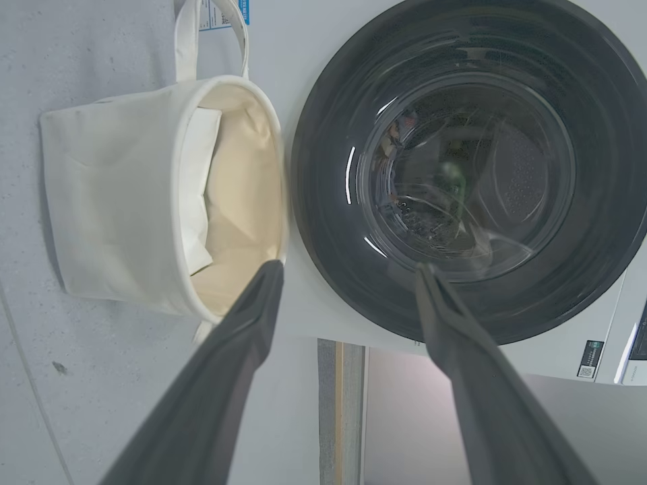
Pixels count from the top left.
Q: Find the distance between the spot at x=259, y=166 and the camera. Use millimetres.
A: about 466 mm
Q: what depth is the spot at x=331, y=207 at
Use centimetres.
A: about 46.1 cm
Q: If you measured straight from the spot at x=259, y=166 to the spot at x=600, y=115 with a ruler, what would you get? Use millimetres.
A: about 420 mm
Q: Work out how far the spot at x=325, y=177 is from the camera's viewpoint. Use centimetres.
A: about 44.9 cm
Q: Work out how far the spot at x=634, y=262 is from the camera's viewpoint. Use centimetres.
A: about 36.6 cm
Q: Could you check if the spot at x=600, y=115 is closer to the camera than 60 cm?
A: yep
